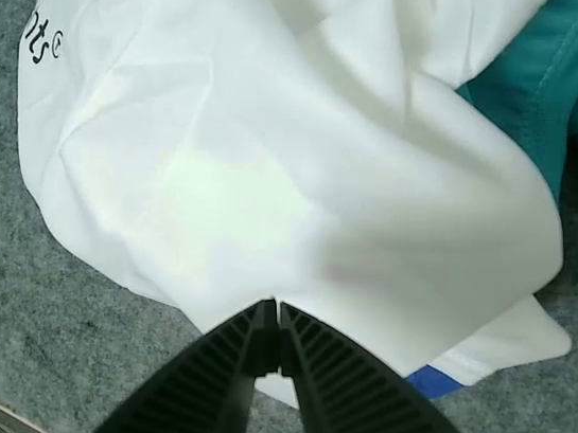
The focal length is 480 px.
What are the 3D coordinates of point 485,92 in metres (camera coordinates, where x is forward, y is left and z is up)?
(0.168, -0.069, 0.044)

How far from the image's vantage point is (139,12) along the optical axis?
14.9 centimetres

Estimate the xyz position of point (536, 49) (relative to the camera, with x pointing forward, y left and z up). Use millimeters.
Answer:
(166, -86, 58)

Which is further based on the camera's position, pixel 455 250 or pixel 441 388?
pixel 441 388

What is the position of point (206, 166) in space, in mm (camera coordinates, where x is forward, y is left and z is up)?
(143, 24, 15)

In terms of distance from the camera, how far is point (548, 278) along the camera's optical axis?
0.417 feet

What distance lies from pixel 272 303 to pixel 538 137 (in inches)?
4.99

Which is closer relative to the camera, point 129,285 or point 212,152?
point 212,152

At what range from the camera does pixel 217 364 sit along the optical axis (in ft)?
0.33

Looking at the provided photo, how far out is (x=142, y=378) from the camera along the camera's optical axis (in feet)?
0.91

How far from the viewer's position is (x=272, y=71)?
0.12 m

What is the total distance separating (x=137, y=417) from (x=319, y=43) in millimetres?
99

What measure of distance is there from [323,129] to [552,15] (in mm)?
103

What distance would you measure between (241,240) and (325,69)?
5.7cm

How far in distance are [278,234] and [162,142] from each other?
4.6cm

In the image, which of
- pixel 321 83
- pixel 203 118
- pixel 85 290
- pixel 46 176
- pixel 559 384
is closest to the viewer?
pixel 321 83

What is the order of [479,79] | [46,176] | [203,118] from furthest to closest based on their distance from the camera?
[46,176], [479,79], [203,118]

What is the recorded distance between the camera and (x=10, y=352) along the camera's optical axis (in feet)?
0.99

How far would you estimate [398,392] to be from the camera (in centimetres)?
9.1

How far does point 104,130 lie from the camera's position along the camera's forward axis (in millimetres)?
161

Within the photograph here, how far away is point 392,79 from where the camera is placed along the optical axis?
124 mm

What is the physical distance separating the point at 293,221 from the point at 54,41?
148mm

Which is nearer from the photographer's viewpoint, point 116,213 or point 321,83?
point 321,83
